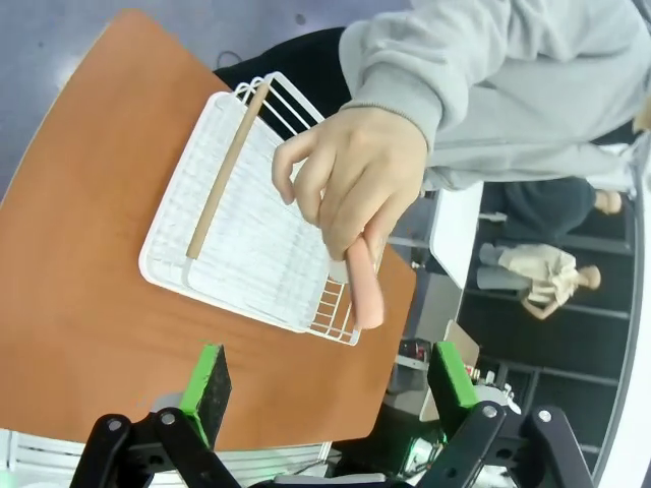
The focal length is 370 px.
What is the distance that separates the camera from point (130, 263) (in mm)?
451

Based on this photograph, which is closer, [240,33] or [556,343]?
[240,33]

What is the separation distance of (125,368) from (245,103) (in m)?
0.459

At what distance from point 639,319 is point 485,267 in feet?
7.644

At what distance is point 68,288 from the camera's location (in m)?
0.379

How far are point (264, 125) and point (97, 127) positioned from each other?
0.995ft

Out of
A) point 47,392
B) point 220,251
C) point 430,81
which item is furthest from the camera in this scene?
point 220,251

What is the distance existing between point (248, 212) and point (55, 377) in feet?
1.325

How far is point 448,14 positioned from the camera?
0.354 metres

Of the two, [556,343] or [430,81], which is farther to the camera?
[556,343]

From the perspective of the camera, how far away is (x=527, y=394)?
12.917ft

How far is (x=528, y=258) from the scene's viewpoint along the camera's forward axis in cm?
264.6

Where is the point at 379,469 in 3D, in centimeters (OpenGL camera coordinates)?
(32.8, -130.4, -190.7)

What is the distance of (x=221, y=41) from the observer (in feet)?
4.639

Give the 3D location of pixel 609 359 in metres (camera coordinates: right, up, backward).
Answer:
(3.455, -1.330, -3.371)

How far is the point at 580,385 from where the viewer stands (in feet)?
11.538

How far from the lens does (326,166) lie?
0.924ft
